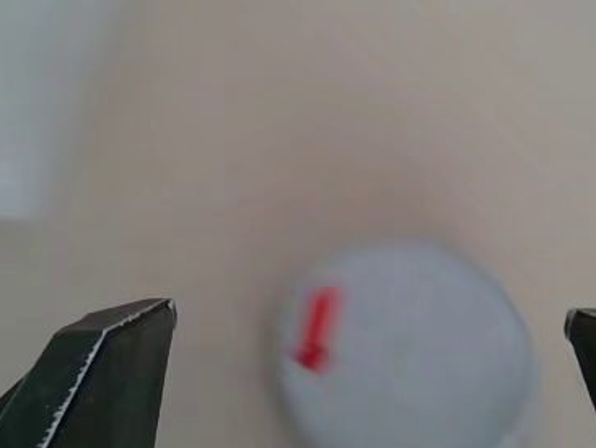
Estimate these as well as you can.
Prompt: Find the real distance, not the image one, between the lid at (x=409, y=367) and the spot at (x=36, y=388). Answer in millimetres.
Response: approx 88 millimetres

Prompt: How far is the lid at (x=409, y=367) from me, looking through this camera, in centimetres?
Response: 14 centimetres, roughly.

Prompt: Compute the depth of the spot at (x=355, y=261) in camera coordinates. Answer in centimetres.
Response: Maybe 15 centimetres.

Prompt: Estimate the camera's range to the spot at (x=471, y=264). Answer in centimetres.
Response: The camera is 15 centimetres from the spot at (x=471, y=264).

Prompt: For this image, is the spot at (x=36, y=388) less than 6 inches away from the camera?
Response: yes

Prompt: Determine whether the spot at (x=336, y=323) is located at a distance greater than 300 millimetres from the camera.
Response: no

